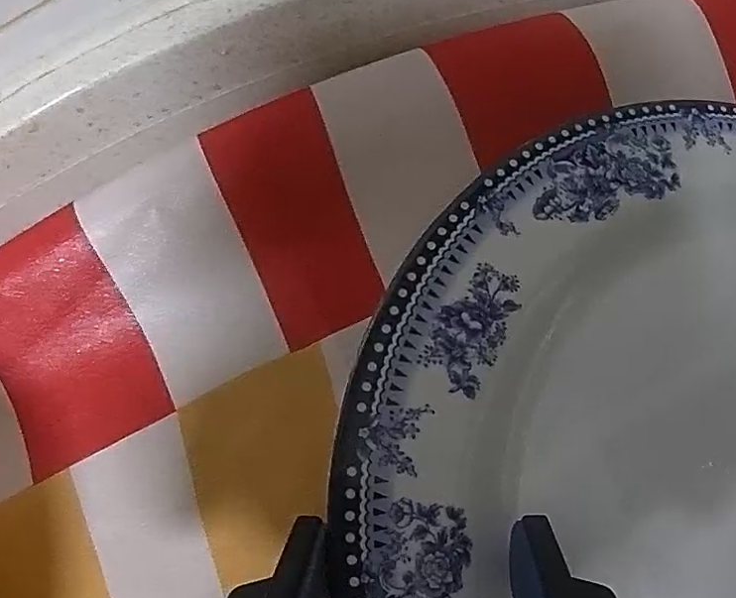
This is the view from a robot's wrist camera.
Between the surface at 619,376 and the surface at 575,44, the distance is 0.087 m.
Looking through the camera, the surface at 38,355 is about 0.137 m away.
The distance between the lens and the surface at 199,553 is 0.124 m.
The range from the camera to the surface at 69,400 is 0.137 m.
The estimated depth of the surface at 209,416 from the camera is 0.136 m.
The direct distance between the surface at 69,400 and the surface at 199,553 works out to 0.050 m.
